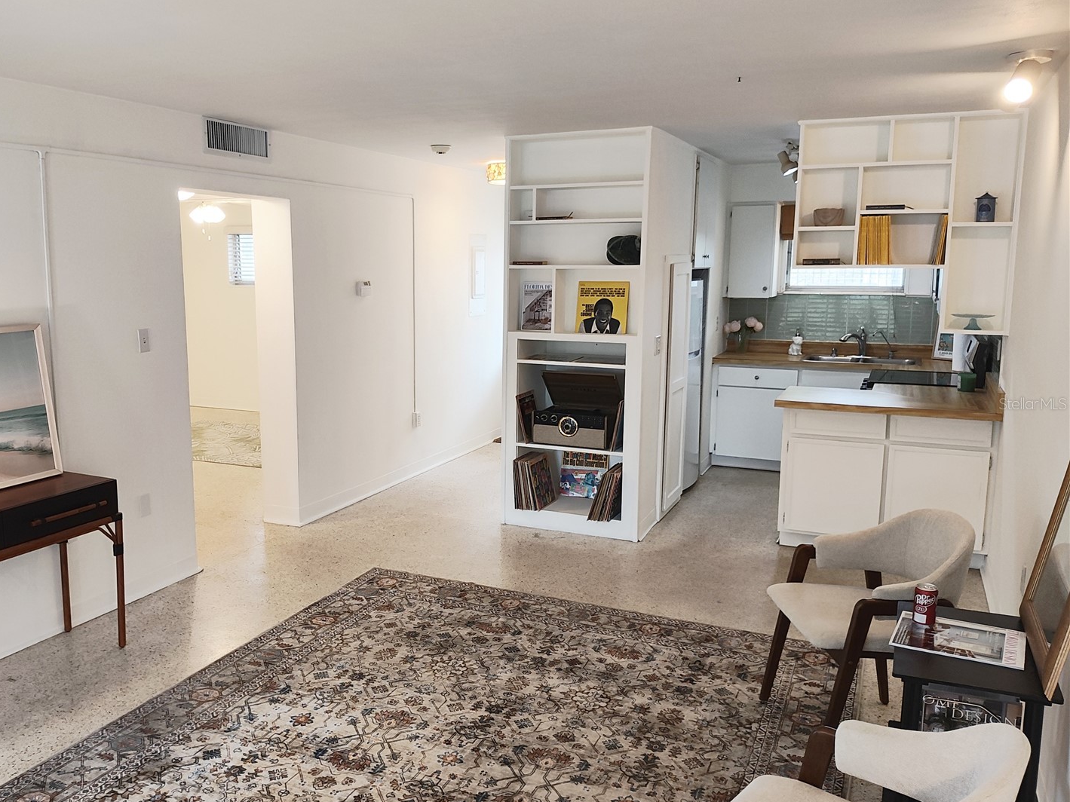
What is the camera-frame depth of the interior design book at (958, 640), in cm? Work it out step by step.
Edge pixels: (894, 627), (1025, 651)
Actual size parallel to the image plane ≈ 35.8 cm
Size in the image = √((1025 - 894)² + (651 - 627)²) = 133 px
Focal length ≈ 870 px
Distance = focal length · actual size / size in the image = 870 · 35.8 / 133 = 234.2 cm
